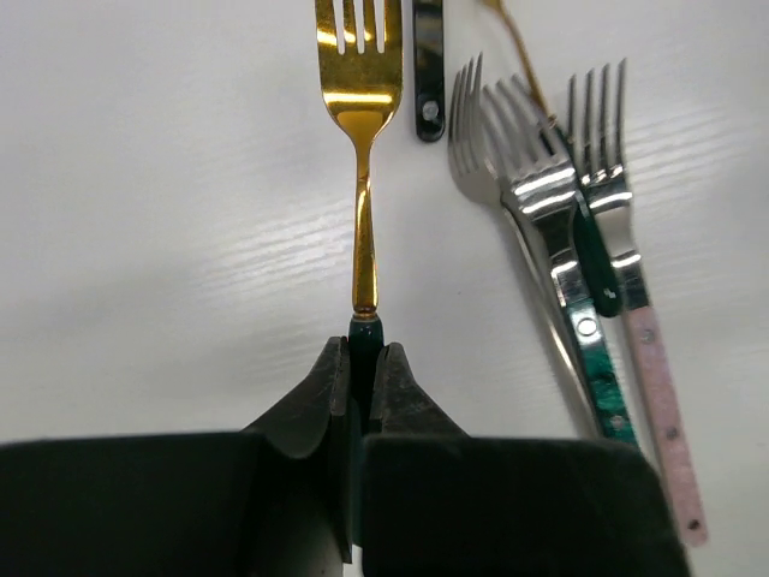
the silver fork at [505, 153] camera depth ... 19.2 cm
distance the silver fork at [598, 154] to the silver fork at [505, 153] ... 4.1 cm
